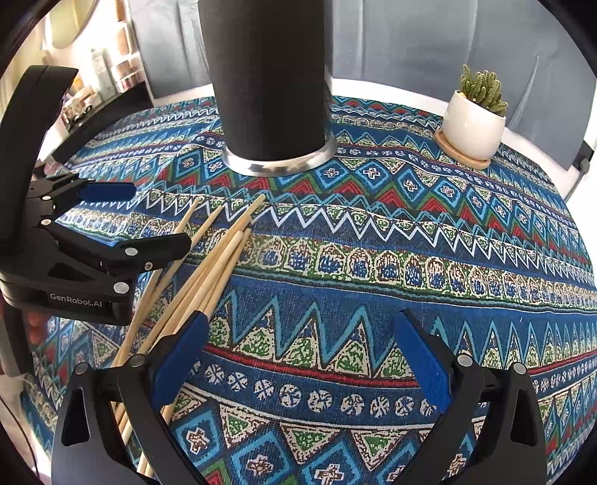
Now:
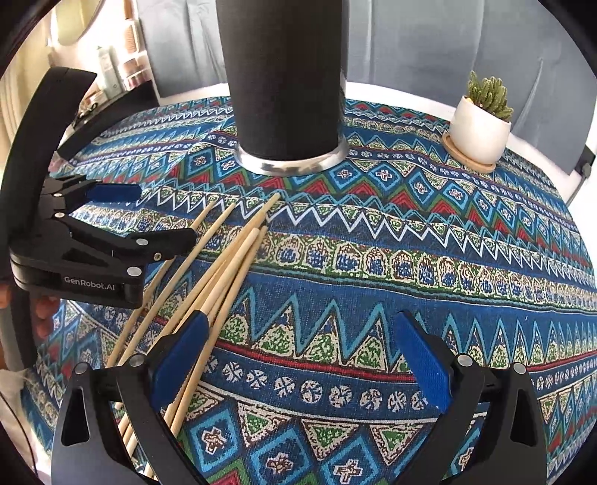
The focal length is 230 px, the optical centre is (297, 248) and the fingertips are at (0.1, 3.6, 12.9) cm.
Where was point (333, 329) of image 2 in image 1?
[313, 332]
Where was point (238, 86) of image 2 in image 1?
[222, 87]
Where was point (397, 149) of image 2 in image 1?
[387, 145]
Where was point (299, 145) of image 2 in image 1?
[283, 145]
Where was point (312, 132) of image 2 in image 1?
[297, 131]
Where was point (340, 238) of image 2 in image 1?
[323, 239]
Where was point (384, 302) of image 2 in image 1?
[367, 305]
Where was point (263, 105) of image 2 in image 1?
[247, 105]
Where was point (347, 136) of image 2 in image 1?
[335, 134]
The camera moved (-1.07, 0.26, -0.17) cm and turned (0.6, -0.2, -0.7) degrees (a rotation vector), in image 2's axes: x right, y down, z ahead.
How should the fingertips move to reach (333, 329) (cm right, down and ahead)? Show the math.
In image 1: (313, 332)
Lens distortion: too large to triangulate
Depth ≈ 11.7 cm
Right of the camera ≈ 1.9 cm
Down from the camera ≈ 4.3 cm
From the fingertips = (right, down, depth) - fingertips = (1.9, 4.3, 11.7) - (0.1, 3.6, 12.9) = (1.8, 0.7, -1.2) cm
Between the fingers? yes
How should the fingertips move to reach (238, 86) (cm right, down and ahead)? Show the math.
In image 1: (222, 87)
Lens distortion: too large to triangulate
Depth ≈ 14.5 cm
Right of the camera ≈ -4.7 cm
Down from the camera ≈ -12.8 cm
From the fingertips = (right, down, depth) - fingertips = (-4.7, -12.8, 14.5) - (0.1, 3.6, 12.9) = (-4.8, -16.4, 1.6) cm
Between the fingers? no
